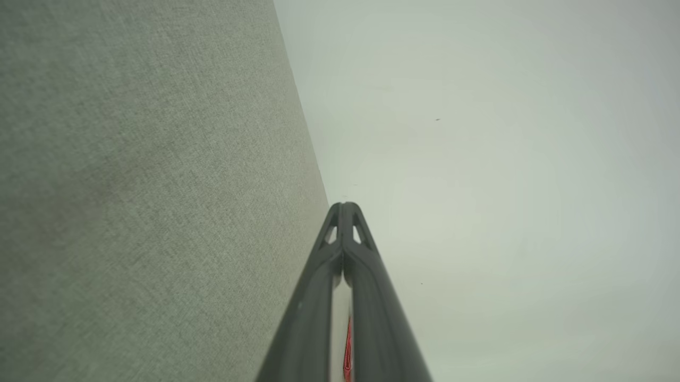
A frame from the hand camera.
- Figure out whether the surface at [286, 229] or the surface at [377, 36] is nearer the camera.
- the surface at [286, 229]
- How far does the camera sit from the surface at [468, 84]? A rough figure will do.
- 19 in
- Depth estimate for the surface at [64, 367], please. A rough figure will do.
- 4 in
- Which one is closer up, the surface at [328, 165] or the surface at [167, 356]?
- the surface at [167, 356]
